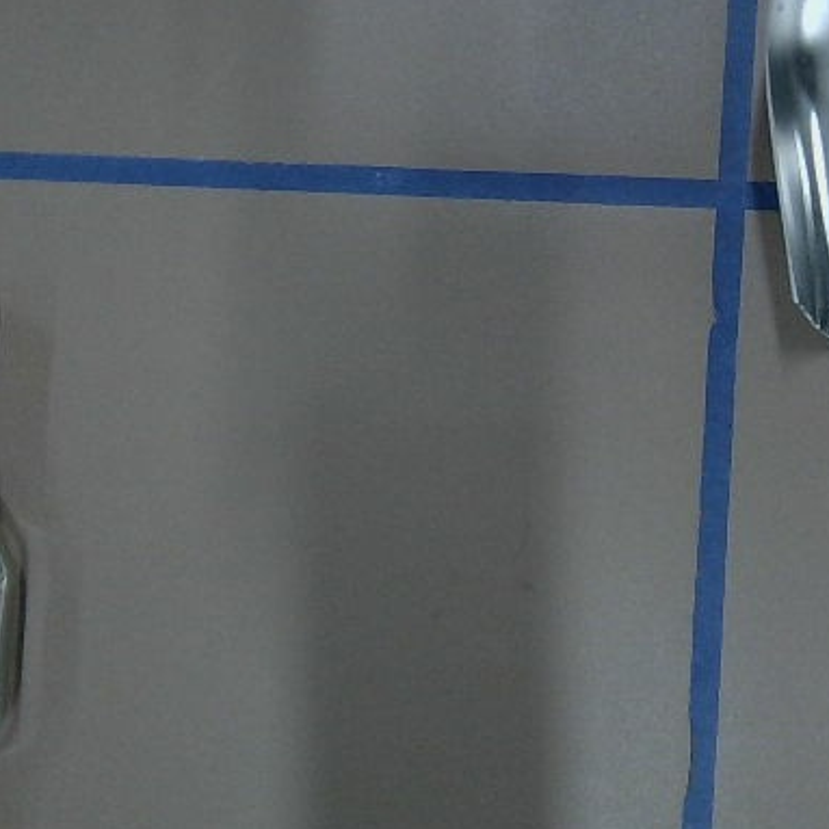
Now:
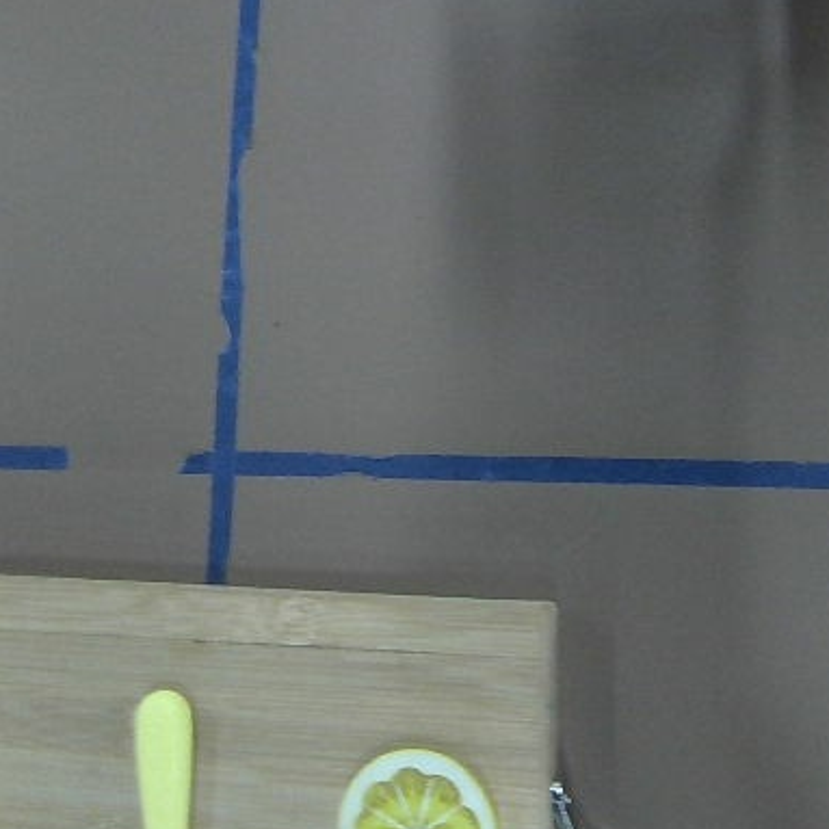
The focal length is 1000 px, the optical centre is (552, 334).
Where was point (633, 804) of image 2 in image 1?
[60, 505]
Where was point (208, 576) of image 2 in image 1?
out of view
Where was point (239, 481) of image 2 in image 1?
out of view
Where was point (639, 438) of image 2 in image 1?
[92, 133]
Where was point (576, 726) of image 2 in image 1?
[9, 427]
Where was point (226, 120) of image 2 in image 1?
out of view
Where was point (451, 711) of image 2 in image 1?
out of view
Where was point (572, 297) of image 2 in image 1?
out of view
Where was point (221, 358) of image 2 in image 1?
out of view
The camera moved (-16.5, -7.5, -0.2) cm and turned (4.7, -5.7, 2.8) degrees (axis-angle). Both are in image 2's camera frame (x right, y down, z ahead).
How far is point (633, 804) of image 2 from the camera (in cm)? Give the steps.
Match in image 1: (60, 505)
Lens distortion: small
Corrected for the turn = (60, 505) rotated by (-4.7, 5.7, -2.8) degrees = (181, 603)
Shift in x = 181 − 633 = -452 px
Pixels from centre = 181 − 552 = -371 px
Depth = (focal length × move right − pixels from centre × move ahead) / shift = (1000 × (-16.5) − (-371) × (-0.2)) / (-452) = (-16500 − 74.2) / (-452) = -16574.2 / (-452) = 36.7 cm
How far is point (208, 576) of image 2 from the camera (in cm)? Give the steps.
Match in image 1: out of view, so can't triangulate
Depth ≈ 40.8 cm
